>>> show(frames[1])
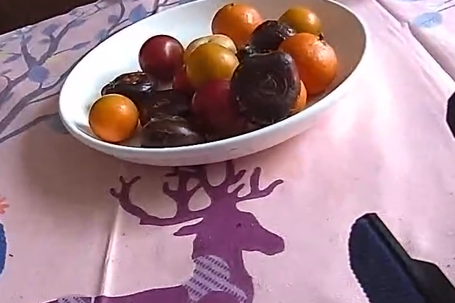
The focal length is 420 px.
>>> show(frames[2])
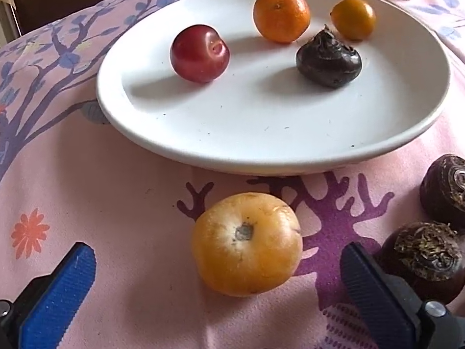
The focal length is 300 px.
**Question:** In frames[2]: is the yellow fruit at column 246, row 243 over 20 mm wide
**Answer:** Yes

